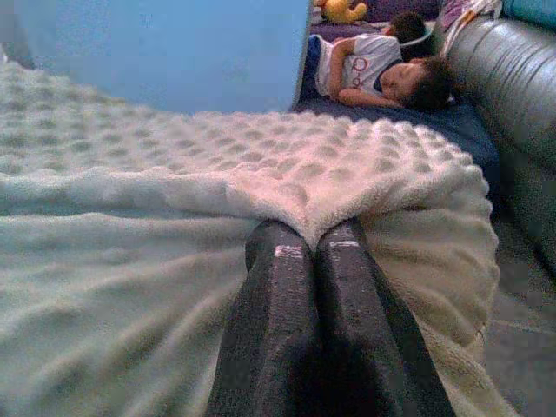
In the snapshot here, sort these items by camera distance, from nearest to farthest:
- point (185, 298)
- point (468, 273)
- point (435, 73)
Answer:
point (185, 298) < point (468, 273) < point (435, 73)

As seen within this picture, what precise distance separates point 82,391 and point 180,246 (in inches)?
1.83

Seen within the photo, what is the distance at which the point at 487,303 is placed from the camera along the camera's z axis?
0.120 metres

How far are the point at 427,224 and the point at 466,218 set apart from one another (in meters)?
0.020

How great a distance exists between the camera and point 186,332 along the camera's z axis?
91mm

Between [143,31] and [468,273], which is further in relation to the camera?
[143,31]

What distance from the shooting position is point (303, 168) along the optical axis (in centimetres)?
13.5

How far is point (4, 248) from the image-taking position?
0.116 m

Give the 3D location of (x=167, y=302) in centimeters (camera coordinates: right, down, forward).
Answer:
(-3.2, 2.7, 9.9)

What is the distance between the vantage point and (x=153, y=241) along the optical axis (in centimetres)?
11.5

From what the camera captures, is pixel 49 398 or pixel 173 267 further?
pixel 173 267

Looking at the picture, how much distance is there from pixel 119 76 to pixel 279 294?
0.429 meters

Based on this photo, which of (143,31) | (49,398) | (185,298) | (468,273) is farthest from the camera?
(143,31)

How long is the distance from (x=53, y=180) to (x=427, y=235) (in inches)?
5.47

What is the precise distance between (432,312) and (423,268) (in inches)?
0.60

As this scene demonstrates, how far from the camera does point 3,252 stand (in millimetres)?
116

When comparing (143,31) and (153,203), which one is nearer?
(153,203)

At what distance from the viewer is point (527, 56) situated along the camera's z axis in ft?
2.462

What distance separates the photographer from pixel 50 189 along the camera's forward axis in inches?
5.07

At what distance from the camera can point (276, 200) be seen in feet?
0.319

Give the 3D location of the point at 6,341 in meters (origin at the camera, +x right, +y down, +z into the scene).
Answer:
(-0.067, 0.033, 0.086)

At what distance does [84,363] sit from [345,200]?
7.7cm

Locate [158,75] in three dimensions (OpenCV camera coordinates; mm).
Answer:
(-138, -151, 398)
